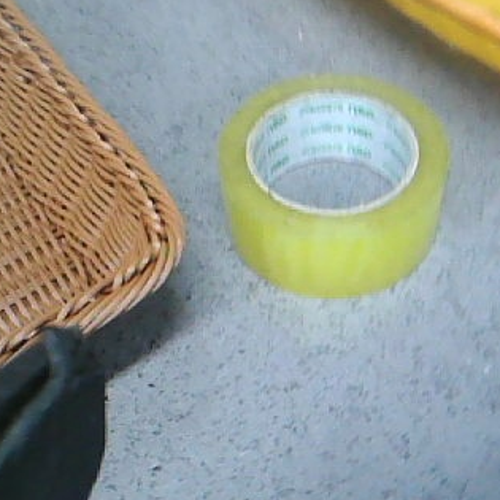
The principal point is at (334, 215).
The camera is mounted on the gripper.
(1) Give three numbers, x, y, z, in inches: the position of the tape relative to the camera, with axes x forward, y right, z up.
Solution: (13.5, -0.1, -0.6)
